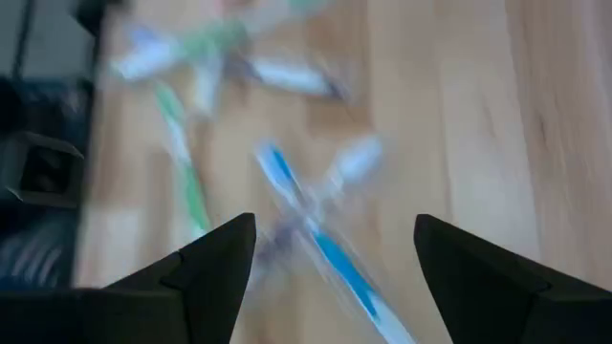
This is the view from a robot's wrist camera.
For the TCP to reach the blue toothbrush at (320, 239), what translation is needed in the TCP frame? Answer in a sentence.
Seen from the gripper's frame, the fingertips reach the blue toothbrush at (320, 239) by moving 1 mm left, 53 mm down and 75 mm forward.
